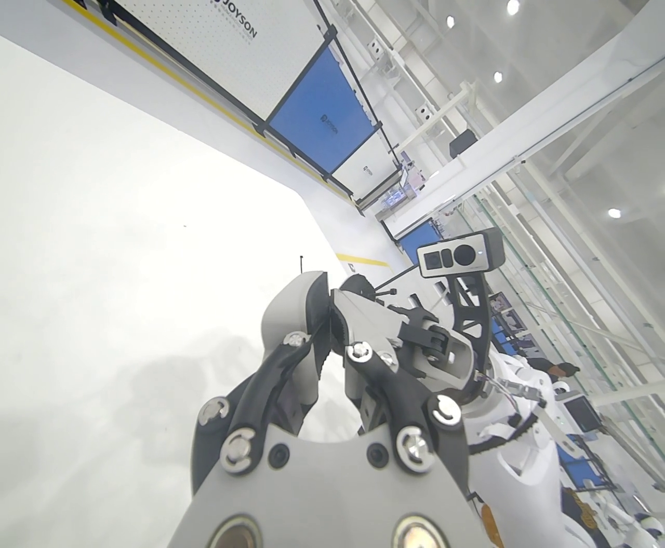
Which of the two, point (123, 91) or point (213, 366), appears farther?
point (123, 91)

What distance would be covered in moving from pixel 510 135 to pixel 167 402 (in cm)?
397.4

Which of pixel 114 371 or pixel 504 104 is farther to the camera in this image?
pixel 504 104

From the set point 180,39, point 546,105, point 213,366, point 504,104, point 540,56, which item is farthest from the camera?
point 504,104

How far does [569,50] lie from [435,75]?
237.9 cm

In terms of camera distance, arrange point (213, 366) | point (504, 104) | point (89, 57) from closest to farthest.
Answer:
point (213, 366) → point (89, 57) → point (504, 104)

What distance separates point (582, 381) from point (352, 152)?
566.0 cm

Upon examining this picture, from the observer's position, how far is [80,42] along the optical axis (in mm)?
1063

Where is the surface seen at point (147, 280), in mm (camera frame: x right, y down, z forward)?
(-182, -9, 236)

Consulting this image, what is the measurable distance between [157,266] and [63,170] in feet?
0.398

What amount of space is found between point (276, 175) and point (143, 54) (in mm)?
1059

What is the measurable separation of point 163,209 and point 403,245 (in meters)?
4.647

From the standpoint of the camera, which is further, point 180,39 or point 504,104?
point 504,104

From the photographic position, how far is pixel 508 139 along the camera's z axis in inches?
110.16

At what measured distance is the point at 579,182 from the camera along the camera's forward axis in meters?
3.552

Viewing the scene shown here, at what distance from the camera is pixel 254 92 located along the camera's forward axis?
1895 millimetres

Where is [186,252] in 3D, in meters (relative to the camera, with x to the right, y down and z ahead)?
(-0.174, -0.045, 0.288)

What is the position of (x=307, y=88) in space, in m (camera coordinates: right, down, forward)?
(-0.176, -1.759, 2.043)

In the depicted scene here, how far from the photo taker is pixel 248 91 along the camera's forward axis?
6.136 feet

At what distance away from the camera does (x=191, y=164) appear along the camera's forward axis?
37.7 centimetres

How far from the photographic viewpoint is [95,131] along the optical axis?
270mm

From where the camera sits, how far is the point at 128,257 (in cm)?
23.3

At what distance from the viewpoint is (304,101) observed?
7.035 feet
